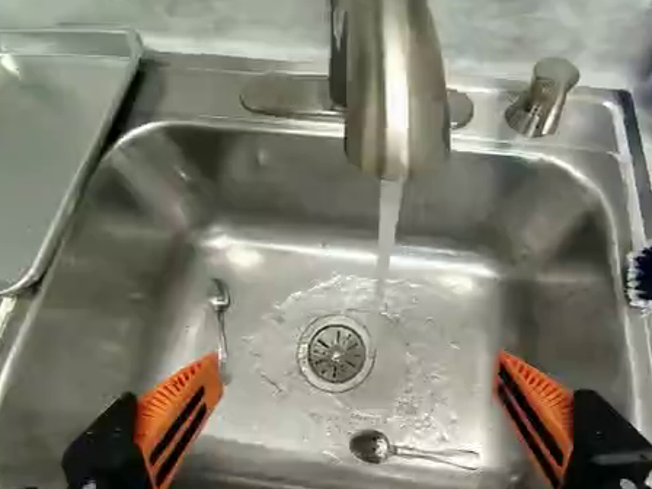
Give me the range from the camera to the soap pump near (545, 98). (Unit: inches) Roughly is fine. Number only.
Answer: 13
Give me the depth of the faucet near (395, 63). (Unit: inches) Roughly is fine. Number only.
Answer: 6
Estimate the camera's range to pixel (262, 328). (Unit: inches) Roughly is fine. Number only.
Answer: 21
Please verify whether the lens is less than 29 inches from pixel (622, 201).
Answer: yes
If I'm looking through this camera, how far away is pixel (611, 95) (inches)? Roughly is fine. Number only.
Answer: 15
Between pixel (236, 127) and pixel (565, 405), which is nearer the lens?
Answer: pixel (565, 405)
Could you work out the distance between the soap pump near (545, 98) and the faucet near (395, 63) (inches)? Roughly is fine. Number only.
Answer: 11
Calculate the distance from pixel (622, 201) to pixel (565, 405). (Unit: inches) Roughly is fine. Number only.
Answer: 12
